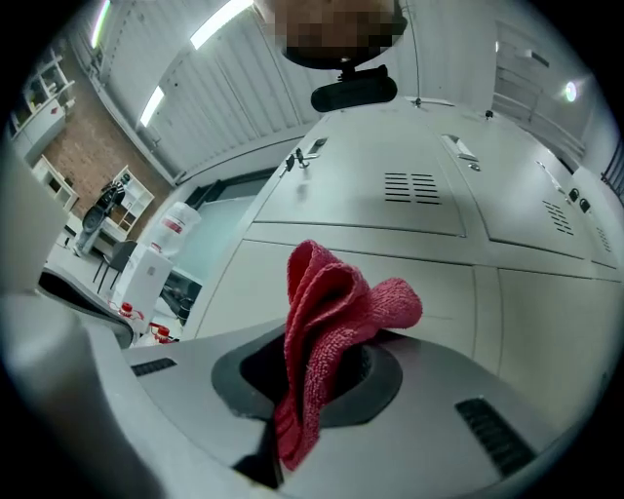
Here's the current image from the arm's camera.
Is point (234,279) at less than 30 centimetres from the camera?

Yes

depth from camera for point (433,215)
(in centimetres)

I'd say 12.6 centimetres.

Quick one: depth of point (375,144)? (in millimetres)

The depth is 231 millimetres.

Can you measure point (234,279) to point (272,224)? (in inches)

approx 3.3 inches

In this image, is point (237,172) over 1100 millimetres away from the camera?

Yes

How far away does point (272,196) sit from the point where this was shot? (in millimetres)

Looks like 226 millimetres.

